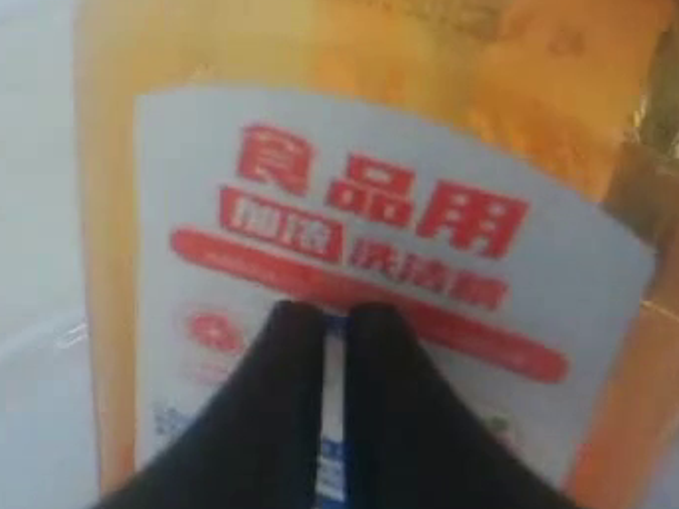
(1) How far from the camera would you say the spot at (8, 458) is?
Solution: 30 centimetres.
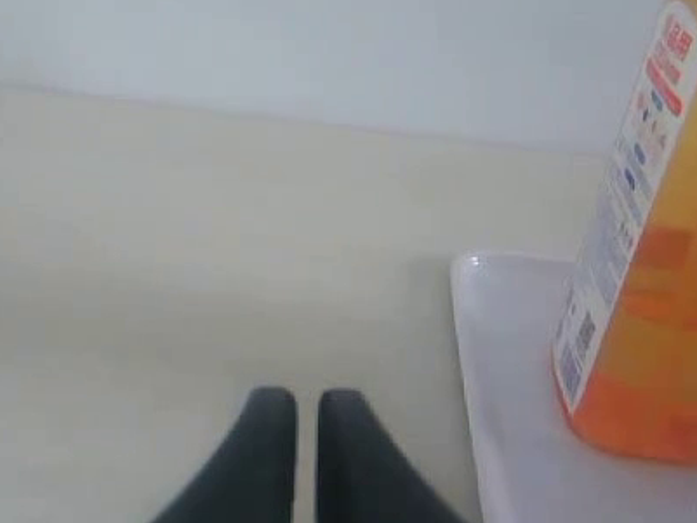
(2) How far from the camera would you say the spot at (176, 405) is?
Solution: 39 centimetres.
